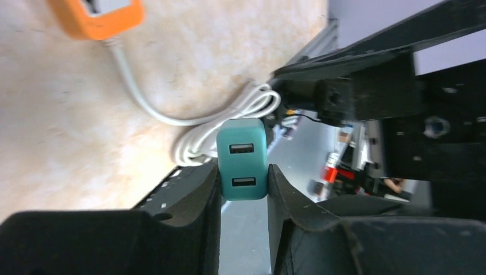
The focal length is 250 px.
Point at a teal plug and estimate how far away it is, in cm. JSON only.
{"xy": [242, 159], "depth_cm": 12.9}
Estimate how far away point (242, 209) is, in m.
0.45
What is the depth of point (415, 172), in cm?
17.2
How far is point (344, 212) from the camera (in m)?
0.16
